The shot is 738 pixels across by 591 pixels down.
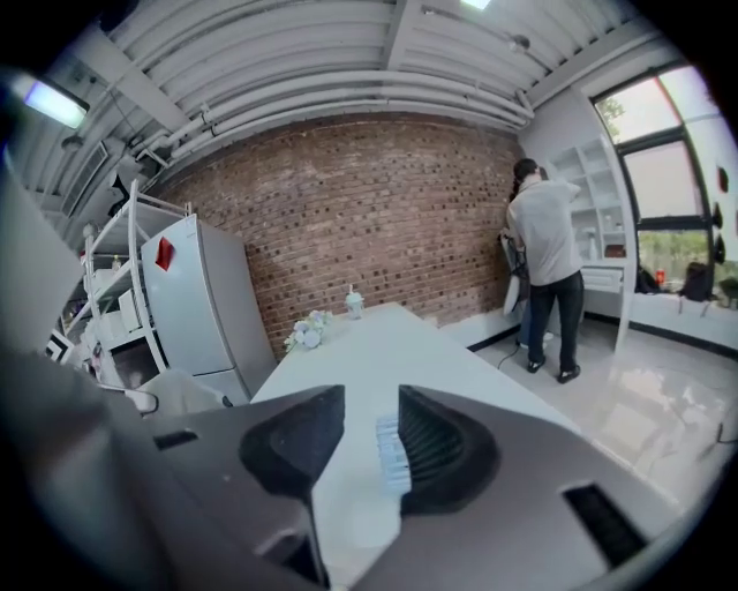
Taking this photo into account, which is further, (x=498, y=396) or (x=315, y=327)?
(x=315, y=327)

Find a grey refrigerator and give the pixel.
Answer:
(203, 304)

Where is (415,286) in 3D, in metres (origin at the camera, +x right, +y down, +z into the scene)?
(0.382, -0.092, 1.459)

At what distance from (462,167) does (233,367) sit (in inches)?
95.81

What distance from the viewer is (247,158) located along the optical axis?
43.30 inches

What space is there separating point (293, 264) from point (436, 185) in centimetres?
143.4

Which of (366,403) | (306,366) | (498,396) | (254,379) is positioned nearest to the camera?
(498,396)

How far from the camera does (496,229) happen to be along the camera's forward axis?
4.965 feet

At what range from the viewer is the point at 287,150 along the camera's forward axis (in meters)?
1.151

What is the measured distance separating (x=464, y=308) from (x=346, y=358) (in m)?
1.394

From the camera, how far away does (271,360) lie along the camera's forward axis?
3.995 ft

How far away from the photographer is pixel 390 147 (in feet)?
4.176

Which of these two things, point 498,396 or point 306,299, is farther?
point 306,299

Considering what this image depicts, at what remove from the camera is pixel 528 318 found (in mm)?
1307

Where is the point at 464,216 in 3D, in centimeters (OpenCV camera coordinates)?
(88.2, -77.0, 144.9)

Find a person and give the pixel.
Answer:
(547, 254)

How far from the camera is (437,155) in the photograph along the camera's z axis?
1339 mm

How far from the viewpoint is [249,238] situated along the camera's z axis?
1.209m

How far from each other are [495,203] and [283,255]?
83.57 inches
